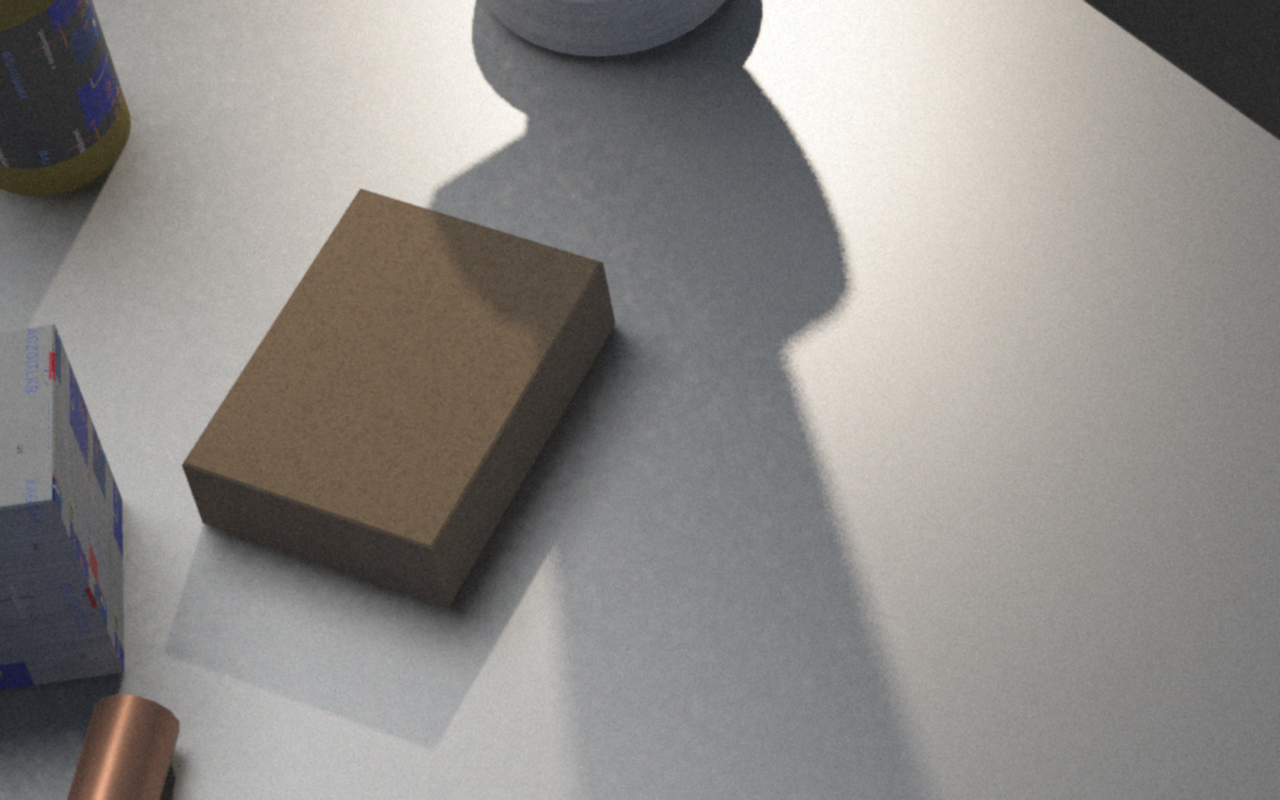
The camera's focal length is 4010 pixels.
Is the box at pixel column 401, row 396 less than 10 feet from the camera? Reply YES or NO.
YES.
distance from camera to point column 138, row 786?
3.9 feet.
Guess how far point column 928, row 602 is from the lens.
4.0 feet.
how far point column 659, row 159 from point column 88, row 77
0.6 feet.
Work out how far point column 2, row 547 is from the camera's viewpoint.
3.9 feet.
